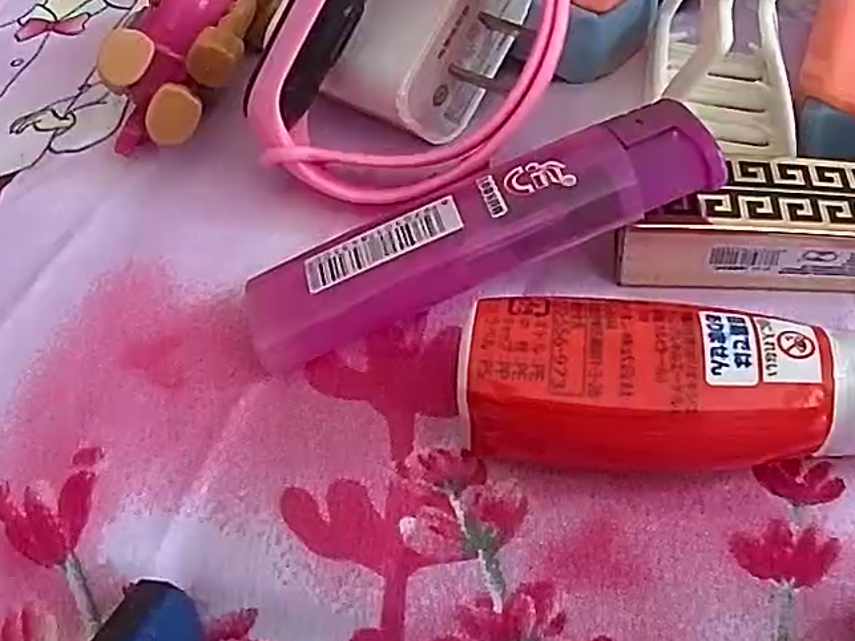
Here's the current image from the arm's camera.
Q: From the viewpoint of someone standing in front of the camera but facing away from the lens, on which side, right or left, does the white clip sit relative to the white charger?
(A) left
(B) right
A: B
Q: If you had to point to where the gold patterned box @ (826,229) is, would you point right or left of centre?
(A) left
(B) right
A: B
Q: On which side should I place a label so it sits over the white clip, left or right?
(A) left
(B) right
A: B
Q: In the camera image, is it false that the white charger isn't on the bear toy's left?
(A) no
(B) yes
A: A
Q: If the gripper drifted off the bear toy and ended up over the purple tube, which way did it drift, right or left?
(A) left
(B) right
A: B
Q: Going by the picture, should the gold patterned box @ (826,229) be shifted right or left to make it more off-centre?
(A) right
(B) left
A: A
